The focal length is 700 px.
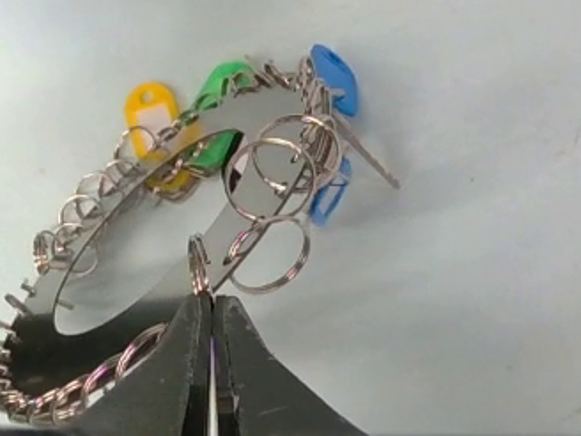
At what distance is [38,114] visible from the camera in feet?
0.99

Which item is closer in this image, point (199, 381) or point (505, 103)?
point (199, 381)

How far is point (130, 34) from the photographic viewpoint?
305 millimetres

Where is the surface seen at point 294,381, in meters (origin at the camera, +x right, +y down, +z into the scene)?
(0.000, 0.023, 0.096)

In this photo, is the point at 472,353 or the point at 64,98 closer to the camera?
the point at 472,353

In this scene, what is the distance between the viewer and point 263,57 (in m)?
0.30

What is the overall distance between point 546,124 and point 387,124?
0.202 ft

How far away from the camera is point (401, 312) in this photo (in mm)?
272

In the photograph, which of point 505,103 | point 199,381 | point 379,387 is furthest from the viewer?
point 505,103

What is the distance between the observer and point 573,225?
0.901ft

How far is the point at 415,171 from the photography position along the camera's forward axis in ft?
0.93

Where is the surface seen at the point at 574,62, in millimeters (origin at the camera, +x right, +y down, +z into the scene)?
(112, -62, 288)

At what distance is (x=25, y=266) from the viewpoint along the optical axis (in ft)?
0.94

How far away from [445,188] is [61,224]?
0.16 meters

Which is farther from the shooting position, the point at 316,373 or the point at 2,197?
the point at 2,197

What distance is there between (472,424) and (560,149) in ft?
0.36

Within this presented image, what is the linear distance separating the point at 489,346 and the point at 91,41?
0.21 metres

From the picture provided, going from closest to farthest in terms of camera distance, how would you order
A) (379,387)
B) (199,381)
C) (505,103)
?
1. (199,381)
2. (379,387)
3. (505,103)

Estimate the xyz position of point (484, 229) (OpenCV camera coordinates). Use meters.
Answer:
(0.074, 0.005, 0.277)

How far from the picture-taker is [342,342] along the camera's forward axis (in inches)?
10.67

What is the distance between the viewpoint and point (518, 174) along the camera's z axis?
0.28m

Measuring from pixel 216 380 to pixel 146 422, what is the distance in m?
0.02

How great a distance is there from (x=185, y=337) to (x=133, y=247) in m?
0.18
